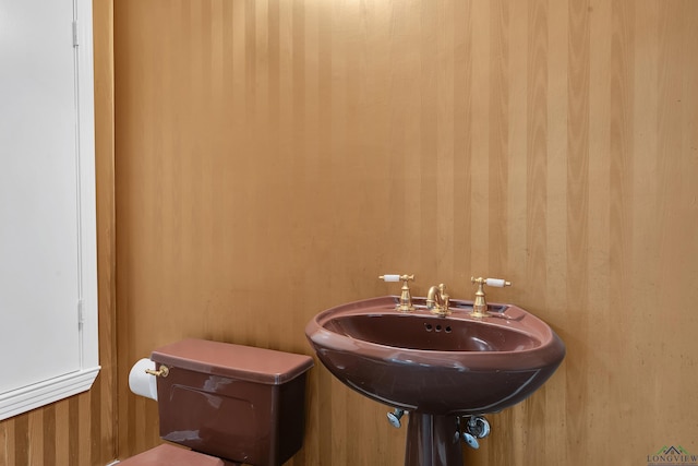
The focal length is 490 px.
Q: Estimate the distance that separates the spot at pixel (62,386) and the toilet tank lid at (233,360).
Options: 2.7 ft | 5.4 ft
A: 2.7 ft
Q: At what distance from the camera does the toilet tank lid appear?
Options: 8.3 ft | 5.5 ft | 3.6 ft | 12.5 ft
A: 5.5 ft
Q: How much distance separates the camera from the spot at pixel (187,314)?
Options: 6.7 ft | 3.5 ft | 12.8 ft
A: 6.7 ft
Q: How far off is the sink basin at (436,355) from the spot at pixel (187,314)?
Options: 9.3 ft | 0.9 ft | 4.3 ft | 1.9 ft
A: 4.3 ft
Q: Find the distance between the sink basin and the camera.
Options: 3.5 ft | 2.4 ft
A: 3.5 ft
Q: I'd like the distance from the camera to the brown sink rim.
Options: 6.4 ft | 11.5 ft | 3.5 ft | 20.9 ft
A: 3.5 ft
